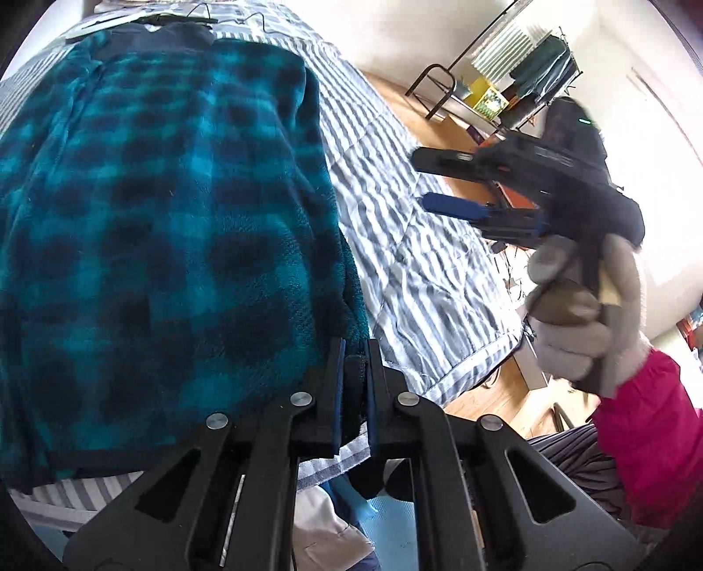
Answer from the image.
[request] Which one's further back, the spot at (436, 108) or the spot at (450, 288)?
[1] the spot at (450, 288)
[2] the spot at (436, 108)
[reply] [2] the spot at (436, 108)
[request] Which one's further back, the spot at (522, 417) or the spot at (397, 289)?
[1] the spot at (397, 289)
[2] the spot at (522, 417)
[reply] [2] the spot at (522, 417)
[request] Which one's further back, the spot at (400, 61) or the spot at (479, 351)?
[1] the spot at (400, 61)
[2] the spot at (479, 351)
[reply] [1] the spot at (400, 61)
[request] what depth is the spot at (410, 370) at
[1] 327 millimeters
[2] 110 millimeters
[3] 158 millimeters
[4] 227 millimeters
[reply] [4] 227 millimeters
